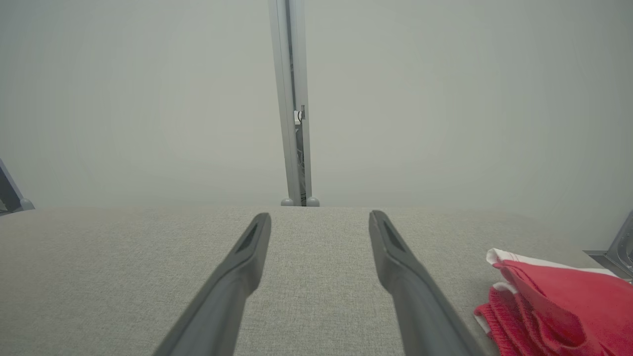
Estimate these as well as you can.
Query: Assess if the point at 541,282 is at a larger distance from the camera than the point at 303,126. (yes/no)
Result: No.
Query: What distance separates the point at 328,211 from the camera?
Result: Roughly 40.1 cm.
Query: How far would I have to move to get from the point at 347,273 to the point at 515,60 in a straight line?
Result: Roughly 62.0 cm.
